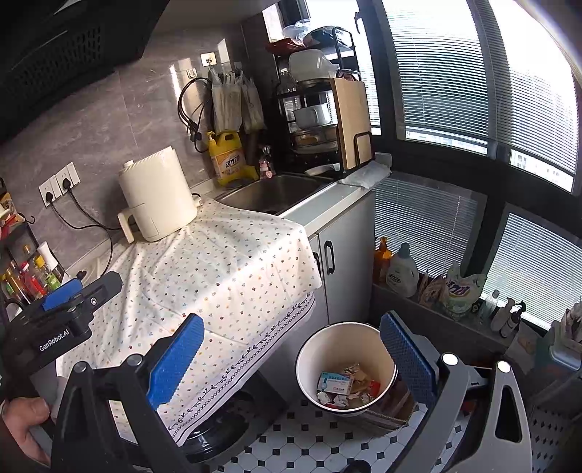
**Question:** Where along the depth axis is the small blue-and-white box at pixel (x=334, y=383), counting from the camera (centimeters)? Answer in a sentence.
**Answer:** From the viewpoint of this photo, the small blue-and-white box at pixel (x=334, y=383) is 58.1 centimeters away.

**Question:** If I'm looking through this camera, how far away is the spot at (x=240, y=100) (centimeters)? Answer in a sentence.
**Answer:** In this image, the depth of the spot at (x=240, y=100) is roughly 77.0 centimeters.

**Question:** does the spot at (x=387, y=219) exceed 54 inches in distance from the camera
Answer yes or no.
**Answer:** no

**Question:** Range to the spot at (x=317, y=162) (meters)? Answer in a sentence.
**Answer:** Seen from the camera, the spot at (x=317, y=162) lies at a depth of 0.786 meters.

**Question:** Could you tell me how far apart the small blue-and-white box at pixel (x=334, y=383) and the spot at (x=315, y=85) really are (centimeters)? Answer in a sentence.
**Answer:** Measured in 3D, the distance from the small blue-and-white box at pixel (x=334, y=383) to the spot at (x=315, y=85) is 98.4 centimeters.

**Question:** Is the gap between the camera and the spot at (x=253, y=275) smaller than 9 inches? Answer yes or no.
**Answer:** no

